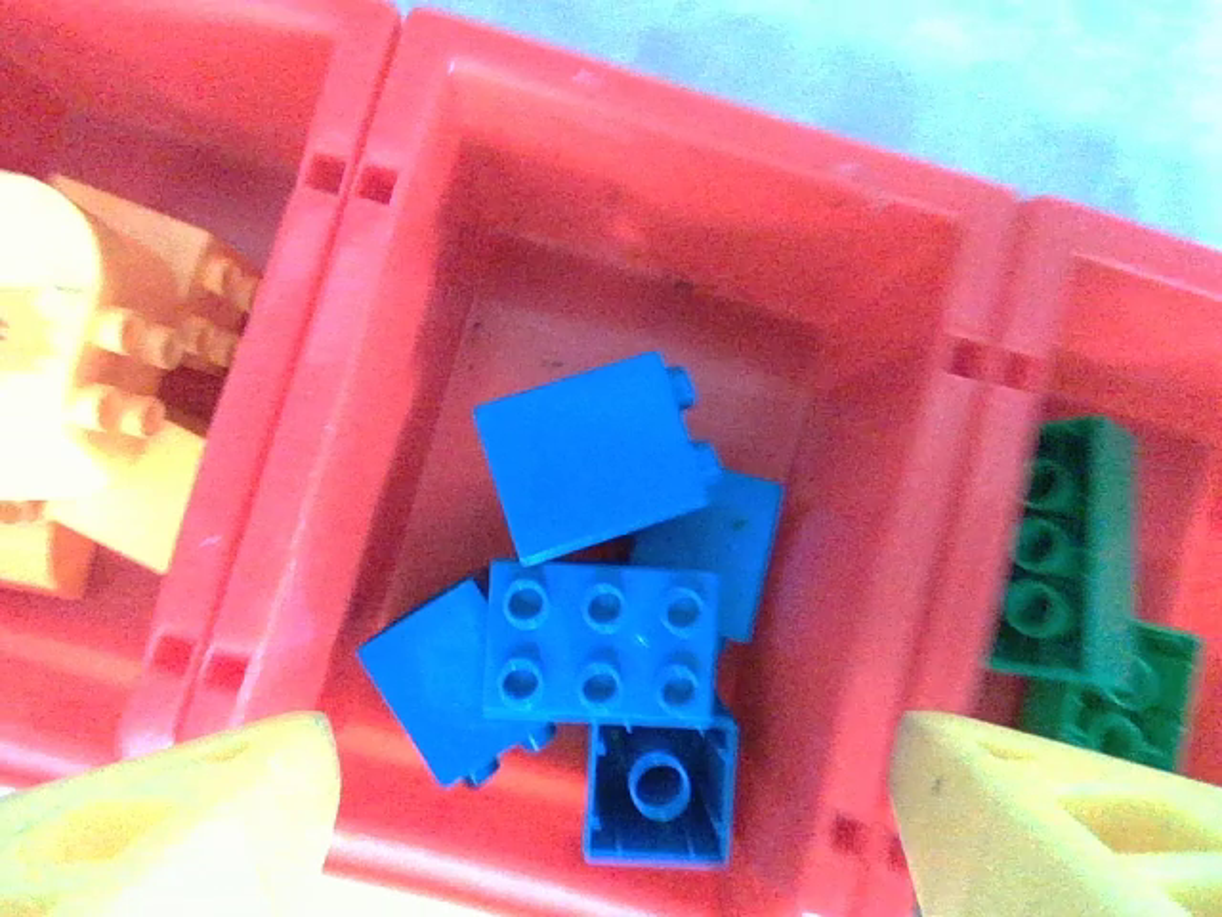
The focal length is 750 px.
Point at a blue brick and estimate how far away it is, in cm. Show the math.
Pixel: (592, 640)
Endpoints: (488, 637), (715, 650)
Size in pixels = √((715 - 488)² + (650 - 637)²) = 227 px
Actual size ≈ 4.9 cm
Depth = focal length · actual size / size in pixels = 750 · 4.9 / 227 = 16.2 cm
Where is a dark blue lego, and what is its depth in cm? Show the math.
Pixel: (659, 801)
Endpoints: (588, 779), (735, 787)
Size in pixels = √((735 - 588)² + (787 - 779)²) = 147 px
Actual size ≈ 3.3 cm
Depth = focal length · actual size / size in pixels = 750 · 3.3 / 147 = 16.8 cm
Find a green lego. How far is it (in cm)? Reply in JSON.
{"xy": [1135, 725], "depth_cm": 19.5}
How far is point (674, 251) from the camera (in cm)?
19.5
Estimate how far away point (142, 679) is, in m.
0.131
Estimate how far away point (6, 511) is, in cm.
17.9
